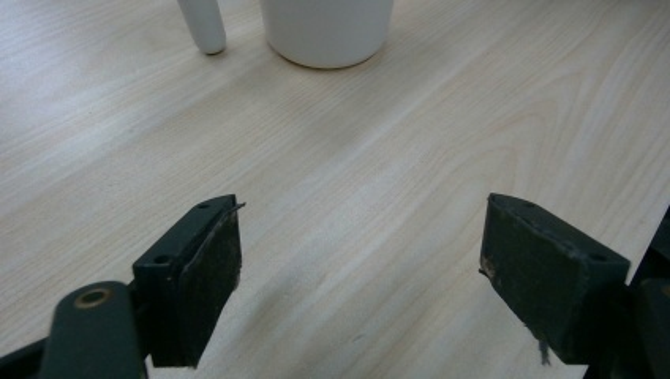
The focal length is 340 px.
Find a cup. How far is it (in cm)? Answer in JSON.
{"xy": [326, 33], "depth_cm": 16.6}
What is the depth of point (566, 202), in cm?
14.4
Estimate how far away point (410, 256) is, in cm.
12.9
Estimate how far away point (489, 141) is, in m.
0.162
